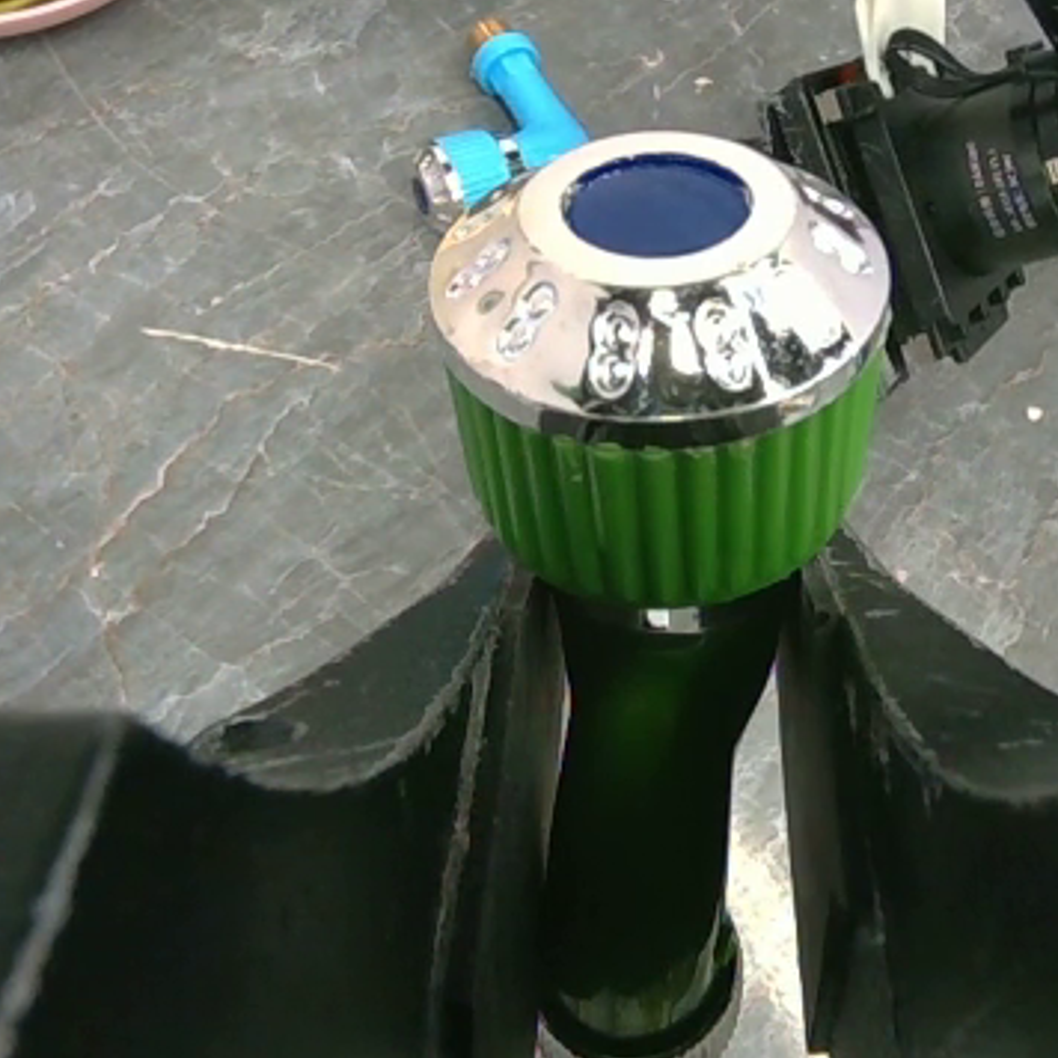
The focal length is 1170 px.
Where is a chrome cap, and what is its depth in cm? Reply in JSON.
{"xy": [667, 289], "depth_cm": 8.7}
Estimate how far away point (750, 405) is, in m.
0.087
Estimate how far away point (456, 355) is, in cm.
9.1
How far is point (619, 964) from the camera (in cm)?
12.6
